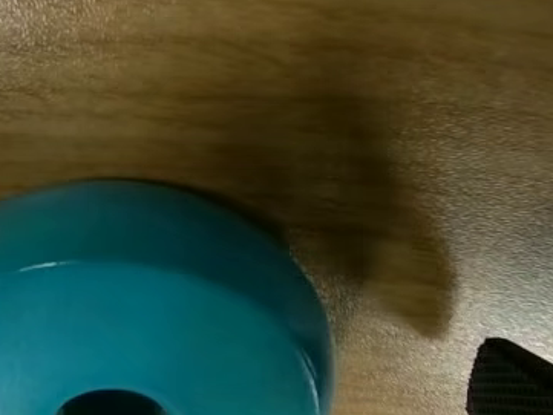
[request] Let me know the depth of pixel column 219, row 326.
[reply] Its depth is about 7.4 centimetres.
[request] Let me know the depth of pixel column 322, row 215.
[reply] Its depth is about 9.1 centimetres.
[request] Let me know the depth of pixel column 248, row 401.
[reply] Its depth is about 8.0 centimetres.
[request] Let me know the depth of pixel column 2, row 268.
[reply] Its depth is about 6.7 centimetres.
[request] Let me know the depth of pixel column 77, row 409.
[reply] Its depth is about 8.4 centimetres.
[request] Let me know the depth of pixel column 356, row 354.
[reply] Its depth is about 10.7 centimetres.
